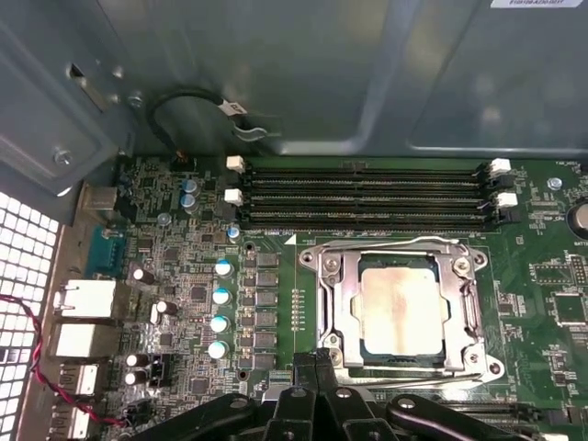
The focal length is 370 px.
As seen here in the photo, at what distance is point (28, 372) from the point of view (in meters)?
0.147

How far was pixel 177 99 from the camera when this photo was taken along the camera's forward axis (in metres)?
0.172

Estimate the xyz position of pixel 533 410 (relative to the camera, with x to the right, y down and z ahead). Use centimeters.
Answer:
(11.0, 8.5, 16.5)

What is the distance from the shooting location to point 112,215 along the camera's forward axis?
19.2 centimetres

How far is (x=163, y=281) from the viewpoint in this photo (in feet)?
0.644

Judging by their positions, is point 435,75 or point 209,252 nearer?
point 435,75

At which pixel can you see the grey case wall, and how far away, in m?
(321,73), 0.159 m

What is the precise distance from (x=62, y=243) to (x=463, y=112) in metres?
0.203

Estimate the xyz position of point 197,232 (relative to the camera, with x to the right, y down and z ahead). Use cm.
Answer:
(-5.3, 0.5, 20.5)

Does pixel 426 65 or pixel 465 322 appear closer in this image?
pixel 426 65

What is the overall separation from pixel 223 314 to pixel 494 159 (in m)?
0.184

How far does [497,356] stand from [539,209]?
89 mm

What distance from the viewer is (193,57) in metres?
0.151

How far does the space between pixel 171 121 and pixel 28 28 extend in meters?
0.079

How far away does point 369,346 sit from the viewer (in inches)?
6.99

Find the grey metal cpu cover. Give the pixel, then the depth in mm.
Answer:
(336, 303), 186 mm

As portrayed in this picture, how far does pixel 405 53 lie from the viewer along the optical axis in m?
0.146

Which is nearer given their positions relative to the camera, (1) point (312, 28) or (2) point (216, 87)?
(1) point (312, 28)

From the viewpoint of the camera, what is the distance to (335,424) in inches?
3.72
